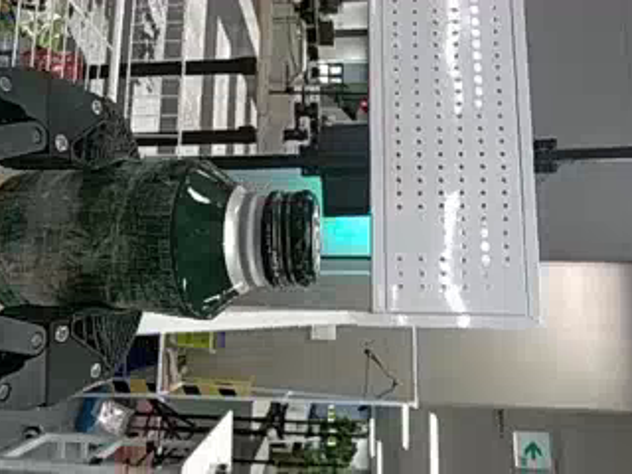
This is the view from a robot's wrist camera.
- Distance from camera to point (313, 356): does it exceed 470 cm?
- Nope.
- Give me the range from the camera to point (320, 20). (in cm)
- Approximately 827 cm.
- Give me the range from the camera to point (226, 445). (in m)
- Approximately 1.51 m.
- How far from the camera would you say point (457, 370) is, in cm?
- Approximately 206 cm.
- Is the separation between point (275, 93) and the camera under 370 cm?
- Nope.
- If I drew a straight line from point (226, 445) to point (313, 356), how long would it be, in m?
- Approximately 0.66 m.
